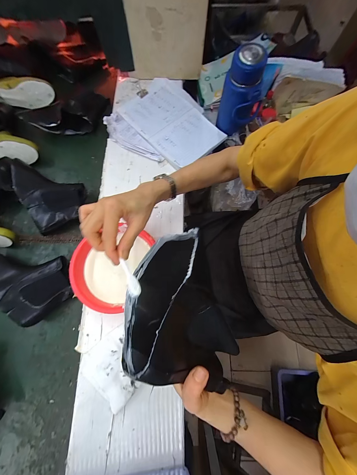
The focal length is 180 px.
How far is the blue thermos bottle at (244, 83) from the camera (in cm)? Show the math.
Opposite edges: (250, 42), (231, 135)
Actual span ~ 26.0 cm
Apparent span = sqrt((250 - 231)**2 + (135 - 42)**2) = 95 px
Depth = focal length * actual span / apparent span = 180 * 26.0 / 95 = 49.3 cm
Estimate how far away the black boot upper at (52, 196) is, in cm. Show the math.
Opposite edges: (10, 171), (86, 199)
Actual span ~ 23.1 cm
Apparent span = sqrt((86 - 10)**2 + (199 - 171)**2) = 81 px
Depth = focal length * actual span / apparent span = 180 * 23.1 / 81 = 51.3 cm
